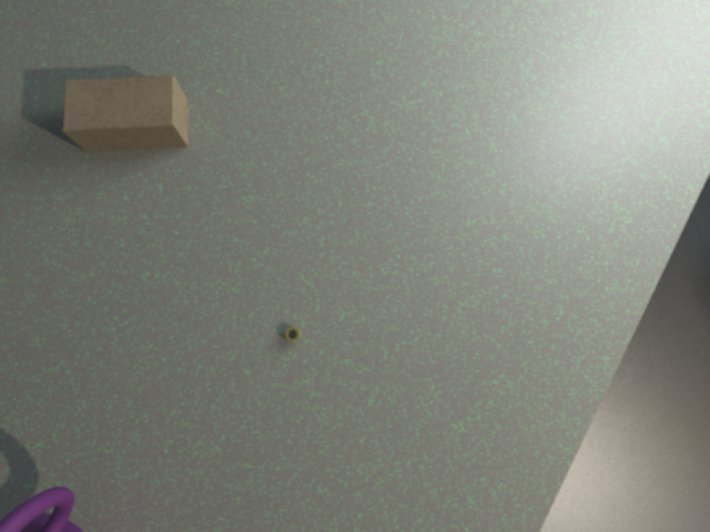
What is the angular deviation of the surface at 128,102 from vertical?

~90 degrees

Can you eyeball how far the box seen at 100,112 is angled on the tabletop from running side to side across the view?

~5 degrees

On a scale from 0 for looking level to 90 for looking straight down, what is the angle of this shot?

~78 degrees

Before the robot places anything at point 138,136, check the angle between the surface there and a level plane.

~90 degrees

